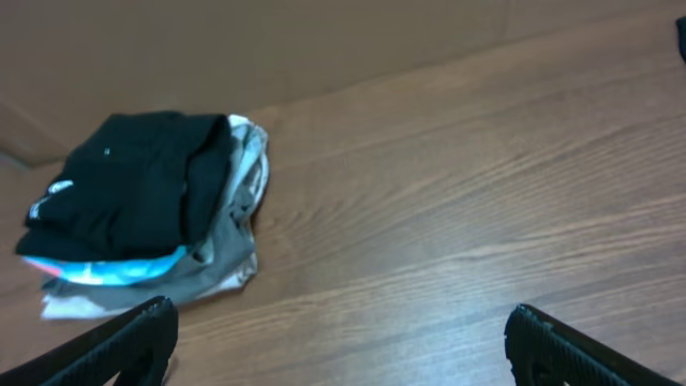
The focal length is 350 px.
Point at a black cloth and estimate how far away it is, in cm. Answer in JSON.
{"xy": [142, 178], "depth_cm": 39.6}
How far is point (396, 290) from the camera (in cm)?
40.8
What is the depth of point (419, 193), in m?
0.48
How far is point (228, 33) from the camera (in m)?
0.52
